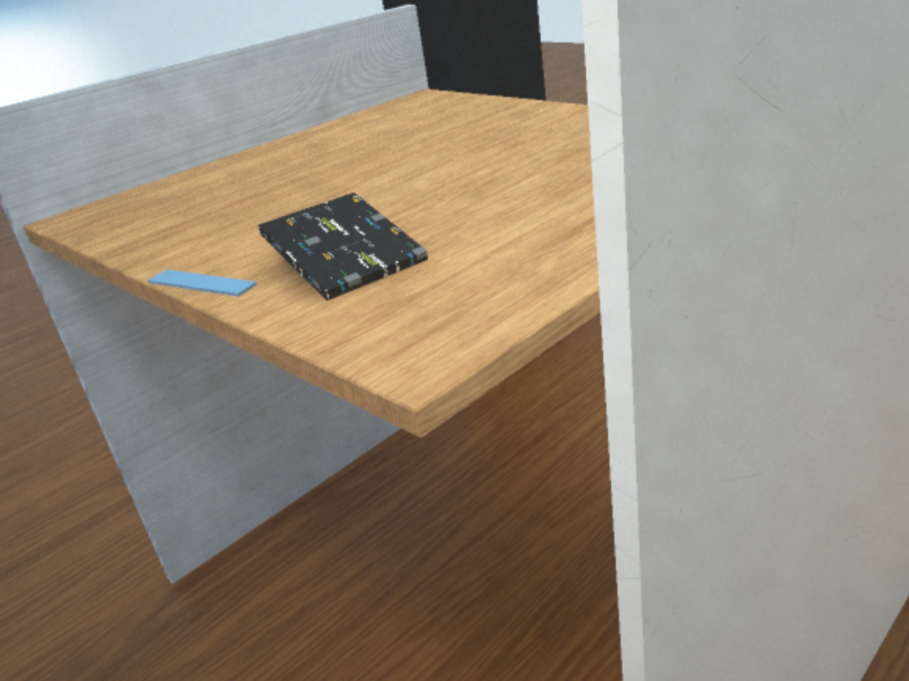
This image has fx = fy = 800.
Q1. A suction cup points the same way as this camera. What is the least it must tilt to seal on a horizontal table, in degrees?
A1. 61°

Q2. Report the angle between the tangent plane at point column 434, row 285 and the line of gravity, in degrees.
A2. 90°

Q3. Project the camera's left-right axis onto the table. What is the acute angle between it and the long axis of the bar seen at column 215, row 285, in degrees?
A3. 30°

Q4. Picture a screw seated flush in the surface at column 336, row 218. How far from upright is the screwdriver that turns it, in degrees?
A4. 13°

